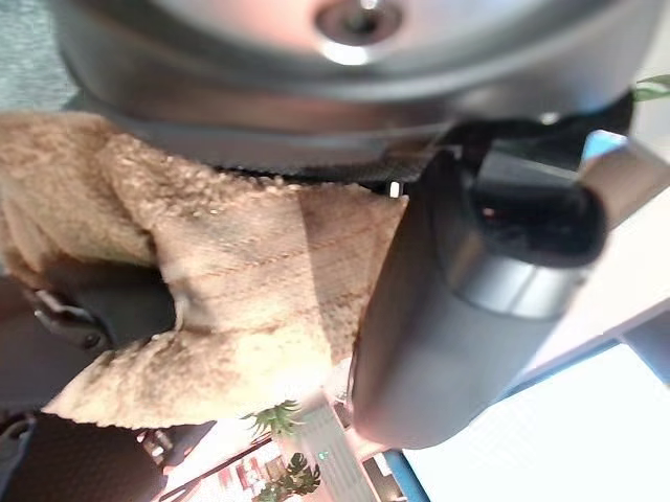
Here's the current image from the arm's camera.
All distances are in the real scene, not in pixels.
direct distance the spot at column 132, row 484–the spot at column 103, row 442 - 23 millimetres
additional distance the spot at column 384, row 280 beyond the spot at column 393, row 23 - 34 millimetres
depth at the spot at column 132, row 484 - 140 millimetres
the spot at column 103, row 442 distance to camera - 137 millimetres
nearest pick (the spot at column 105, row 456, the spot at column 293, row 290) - The spot at column 293, row 290
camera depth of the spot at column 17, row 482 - 108 millimetres
